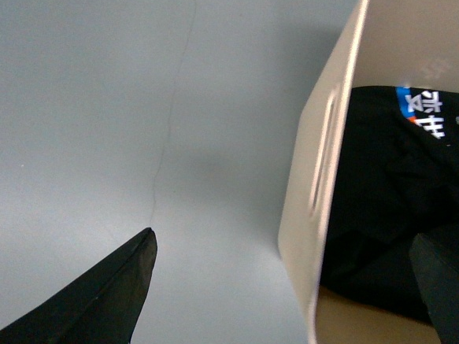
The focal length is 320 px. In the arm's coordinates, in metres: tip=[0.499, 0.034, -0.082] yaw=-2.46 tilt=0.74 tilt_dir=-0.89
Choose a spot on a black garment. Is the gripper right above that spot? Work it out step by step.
Black garment: pixel (412, 178)
Spot straight below the gripper: (255, 250)
Offset right in the image ≈ 0.165 m
Offset up in the image ≈ 0.078 m
Image right, in the arm's axes = (cos(yaw), sin(yaw)) = (cos(-2.46), sin(-2.46)) = (-0.777, -0.630)
Image up, in the arm's axes = (-sin(yaw), cos(yaw)) = (0.630, -0.777)
Move = offset right * image right + offset up * image up = 0.165 * (-0.777, -0.630) + 0.078 * (0.630, -0.777) = (-0.079, -0.165) m
Goal = tip + move = (0.499, 0.034) + (-0.079, -0.165) = (0.420, -0.131) m
Length of the move = sqrt((-0.079)^2 + (-0.165)^2) = 0.183 m
Lined up (within 0.02 m)? 0.183 >= 0.02, so no
